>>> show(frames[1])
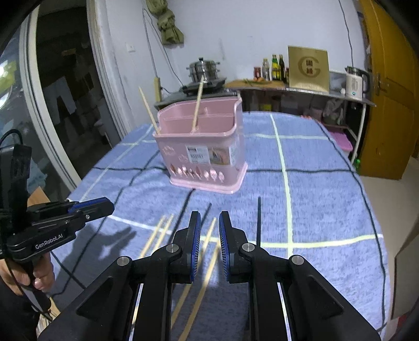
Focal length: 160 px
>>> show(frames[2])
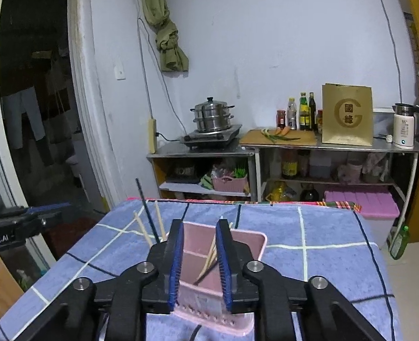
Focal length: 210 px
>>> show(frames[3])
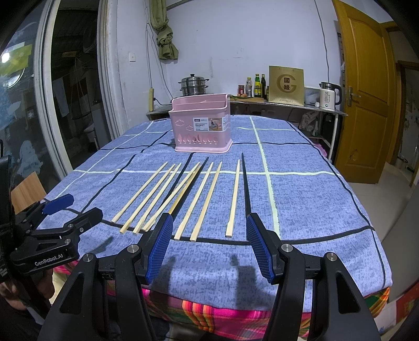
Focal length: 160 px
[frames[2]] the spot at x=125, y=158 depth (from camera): 1262 millimetres.
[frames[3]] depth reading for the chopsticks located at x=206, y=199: 246 millimetres.
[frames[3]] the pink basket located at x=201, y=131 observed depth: 381 millimetres.
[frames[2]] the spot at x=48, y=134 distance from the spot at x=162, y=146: 2384 millimetres.
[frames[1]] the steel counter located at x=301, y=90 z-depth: 843 millimetres.
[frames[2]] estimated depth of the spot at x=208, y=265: 273 millimetres.
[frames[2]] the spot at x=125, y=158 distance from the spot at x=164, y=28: 1092 millimetres.
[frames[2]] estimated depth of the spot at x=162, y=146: 1566 millimetres.
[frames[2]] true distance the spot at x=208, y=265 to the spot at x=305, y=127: 1346 millimetres.
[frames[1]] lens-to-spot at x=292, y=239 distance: 183 millimetres.
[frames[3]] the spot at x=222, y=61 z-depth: 1397 millimetres.
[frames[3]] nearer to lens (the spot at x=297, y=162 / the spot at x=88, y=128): The spot at x=297, y=162.
